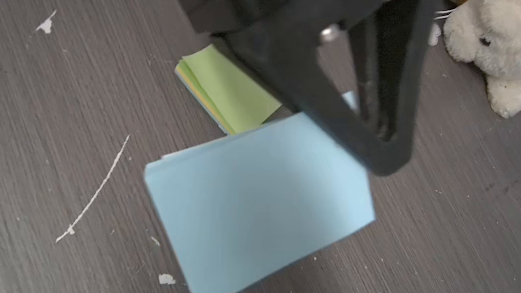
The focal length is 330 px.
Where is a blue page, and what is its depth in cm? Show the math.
Location: (261, 195)
Opposite edges: (238, 134), (291, 262)
Size in pixels = sqrt((291 - 238)^2 + (262 - 134)^2) = 139 px
Real size ≈ 4.8 cm
Depth = focal length * real size / size in pixels = 330 * 4.8 / 139 = 11.4 cm
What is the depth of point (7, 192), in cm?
20.3
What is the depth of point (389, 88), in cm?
11.2
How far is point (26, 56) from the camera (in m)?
0.229
